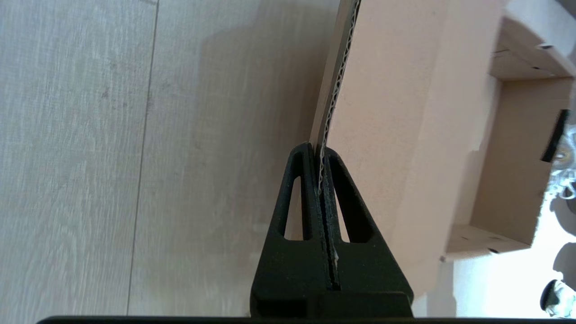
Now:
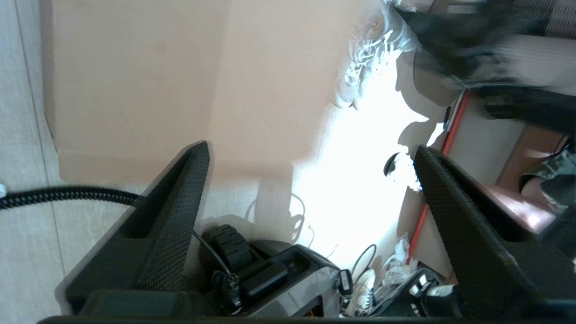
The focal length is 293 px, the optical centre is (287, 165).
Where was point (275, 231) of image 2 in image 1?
out of view
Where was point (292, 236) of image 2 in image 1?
out of view
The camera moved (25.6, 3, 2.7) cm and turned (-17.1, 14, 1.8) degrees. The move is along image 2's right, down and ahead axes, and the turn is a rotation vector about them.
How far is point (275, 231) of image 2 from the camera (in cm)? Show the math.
Same point in image 1: out of view, so can't triangulate
Estimated depth ≈ 86.3 cm
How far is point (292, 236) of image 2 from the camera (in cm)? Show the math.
Same point in image 1: out of view, so can't triangulate
Estimated depth ≈ 92.5 cm
